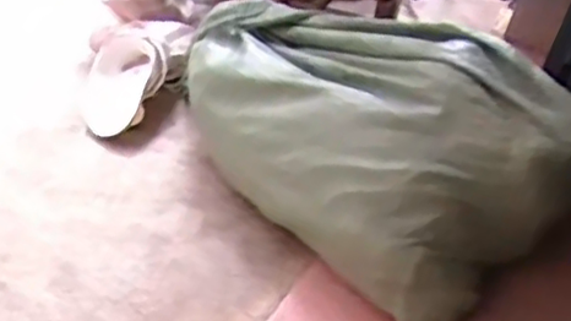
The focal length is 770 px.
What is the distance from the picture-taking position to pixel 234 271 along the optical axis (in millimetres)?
1330

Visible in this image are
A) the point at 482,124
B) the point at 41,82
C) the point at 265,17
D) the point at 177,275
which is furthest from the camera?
the point at 41,82

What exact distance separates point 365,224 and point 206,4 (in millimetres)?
940

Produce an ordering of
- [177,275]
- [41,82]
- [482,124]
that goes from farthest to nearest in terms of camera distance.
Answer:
1. [41,82]
2. [177,275]
3. [482,124]

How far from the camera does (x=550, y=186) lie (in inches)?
48.63

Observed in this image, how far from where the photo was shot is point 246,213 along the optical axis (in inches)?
56.63

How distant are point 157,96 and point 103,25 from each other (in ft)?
0.797

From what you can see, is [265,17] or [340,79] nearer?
[340,79]

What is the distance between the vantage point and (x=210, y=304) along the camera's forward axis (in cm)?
127.1

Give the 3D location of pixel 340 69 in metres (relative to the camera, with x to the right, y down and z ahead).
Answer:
(0.095, -0.158, 1.349)

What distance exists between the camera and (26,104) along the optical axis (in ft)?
5.366

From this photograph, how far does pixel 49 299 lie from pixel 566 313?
2.924 feet

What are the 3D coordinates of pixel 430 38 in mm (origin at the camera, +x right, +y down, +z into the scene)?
(240, -201, 1285)

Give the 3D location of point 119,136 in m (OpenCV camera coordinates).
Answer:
(-0.343, -0.049, 1.604)

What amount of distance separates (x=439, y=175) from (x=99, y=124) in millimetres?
777

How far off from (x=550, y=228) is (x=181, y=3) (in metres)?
1.066

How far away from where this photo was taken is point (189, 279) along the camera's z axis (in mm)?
1299

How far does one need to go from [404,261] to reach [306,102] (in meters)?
0.313

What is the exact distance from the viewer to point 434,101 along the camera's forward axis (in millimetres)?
1229

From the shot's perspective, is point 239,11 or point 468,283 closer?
point 468,283

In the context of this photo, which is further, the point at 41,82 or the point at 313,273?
the point at 41,82

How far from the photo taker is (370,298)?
4.080 ft

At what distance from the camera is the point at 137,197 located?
1471 mm
